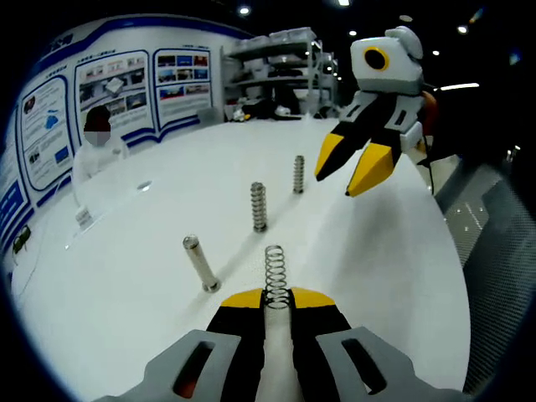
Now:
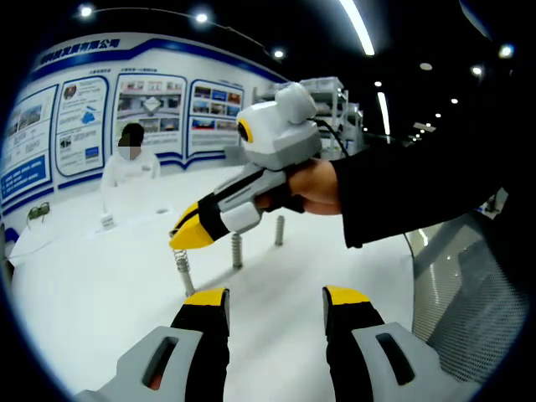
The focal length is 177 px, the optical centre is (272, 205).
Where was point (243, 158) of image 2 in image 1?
[218, 119]
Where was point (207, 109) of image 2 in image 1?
[173, 76]
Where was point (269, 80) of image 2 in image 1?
[234, 38]
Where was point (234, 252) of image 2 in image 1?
[255, 210]
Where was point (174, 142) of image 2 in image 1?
[144, 118]
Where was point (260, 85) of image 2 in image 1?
[226, 43]
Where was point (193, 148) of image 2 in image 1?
[164, 119]
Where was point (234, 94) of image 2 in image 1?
[200, 56]
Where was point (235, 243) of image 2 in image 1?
[257, 197]
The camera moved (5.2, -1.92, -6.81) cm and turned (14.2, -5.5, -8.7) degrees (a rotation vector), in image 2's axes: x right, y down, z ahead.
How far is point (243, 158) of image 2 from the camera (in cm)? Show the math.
Match in image 1: (218, 119)
Lens distortion: too large to triangulate
Depth by eye ≈ 264.8 cm
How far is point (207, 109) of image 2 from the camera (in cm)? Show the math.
Match in image 1: (173, 76)
Lens distortion: too large to triangulate
Depth by eye ≈ 208.6 cm
